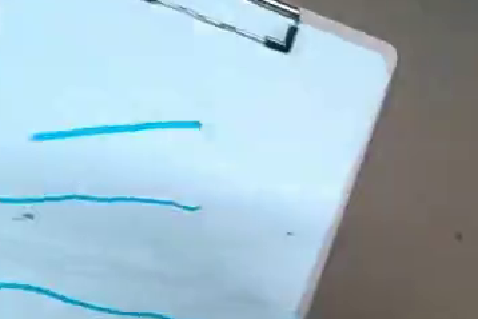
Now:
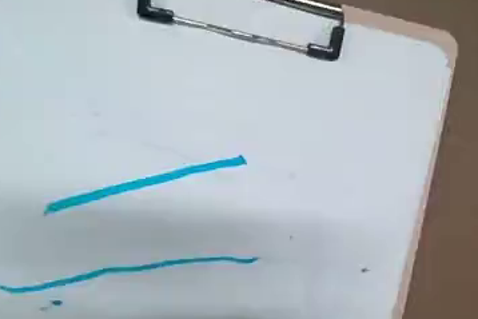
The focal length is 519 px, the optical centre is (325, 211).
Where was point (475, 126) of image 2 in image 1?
[405, 127]
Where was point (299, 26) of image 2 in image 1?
[261, 20]
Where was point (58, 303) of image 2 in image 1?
[28, 217]
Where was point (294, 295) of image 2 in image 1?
[226, 245]
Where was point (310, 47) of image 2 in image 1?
[267, 39]
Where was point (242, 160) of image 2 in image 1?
[198, 125]
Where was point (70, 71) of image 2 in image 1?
[65, 29]
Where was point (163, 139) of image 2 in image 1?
[134, 96]
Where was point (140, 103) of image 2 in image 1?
[119, 64]
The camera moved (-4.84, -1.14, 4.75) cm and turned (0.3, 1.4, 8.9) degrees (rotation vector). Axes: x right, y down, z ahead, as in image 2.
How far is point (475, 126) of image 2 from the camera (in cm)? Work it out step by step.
In image 1: (405, 127)
Lens distortion: small
Without the rotation = (405, 127) rotated by (-0.3, -1.4, -8.9) degrees = (378, 120)
Shift in x = 378 - 475 = -97 px
Pixels from centre = 378 - 325 = 53 px
Depth = (focal length × move right - pixels from centre × move ahead) / shift = (519 × (-4.84) - 53 × 4.75) / (-97) = (-2511.96 - 251.75) / (-97) = -2763.71 / (-97) = 28.5 cm
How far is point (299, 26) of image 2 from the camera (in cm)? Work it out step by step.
In image 1: (261, 20)
Lens distortion: small
Without the rotation = (261, 20) rotated by (-0.3, -1.4, -8.9) degrees = (220, 36)
Shift in x = 220 - 299 = -79 px
Pixels from centre = 220 - 325 = -105 px
Depth = (focal length × move right - pixels from centre × move ahead) / shift = (519 × (-4.84) - (-105) × 4.75) / (-79) = (-2511.96 - (-498.75)) / (-79) = -2013.21 / (-79) = 25.5 cm
